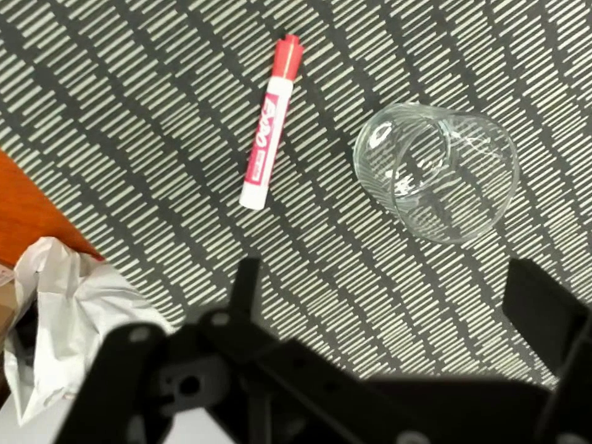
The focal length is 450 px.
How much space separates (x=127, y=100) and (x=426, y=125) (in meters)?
0.211

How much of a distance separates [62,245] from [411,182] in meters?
0.722

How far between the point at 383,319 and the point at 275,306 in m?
0.099

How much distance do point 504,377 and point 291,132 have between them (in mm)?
339

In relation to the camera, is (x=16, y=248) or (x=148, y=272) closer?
(x=148, y=272)

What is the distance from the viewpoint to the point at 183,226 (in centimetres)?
33.9

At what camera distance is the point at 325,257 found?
366 millimetres

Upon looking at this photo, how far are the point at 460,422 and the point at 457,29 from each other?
1.024 feet

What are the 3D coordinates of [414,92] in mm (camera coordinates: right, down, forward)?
(88, -96, 337)

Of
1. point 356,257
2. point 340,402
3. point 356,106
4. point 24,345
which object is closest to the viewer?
point 340,402

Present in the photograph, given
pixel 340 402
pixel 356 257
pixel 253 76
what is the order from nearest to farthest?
pixel 340 402 → pixel 253 76 → pixel 356 257

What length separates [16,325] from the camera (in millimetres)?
833

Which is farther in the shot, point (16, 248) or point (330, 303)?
point (16, 248)

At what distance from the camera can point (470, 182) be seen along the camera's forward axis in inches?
14.48

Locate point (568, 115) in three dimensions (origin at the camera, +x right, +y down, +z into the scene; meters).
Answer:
(0.220, -0.086, 0.364)

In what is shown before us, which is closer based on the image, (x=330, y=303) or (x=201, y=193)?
(x=201, y=193)

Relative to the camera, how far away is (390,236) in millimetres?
371

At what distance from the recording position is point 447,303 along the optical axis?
40.6cm

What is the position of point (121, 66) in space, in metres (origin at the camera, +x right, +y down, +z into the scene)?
(-0.114, -0.102, 0.297)

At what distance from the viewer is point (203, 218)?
1.113 feet

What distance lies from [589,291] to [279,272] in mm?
301

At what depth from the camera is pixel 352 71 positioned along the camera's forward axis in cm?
32.4

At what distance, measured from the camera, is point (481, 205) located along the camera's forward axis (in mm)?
373
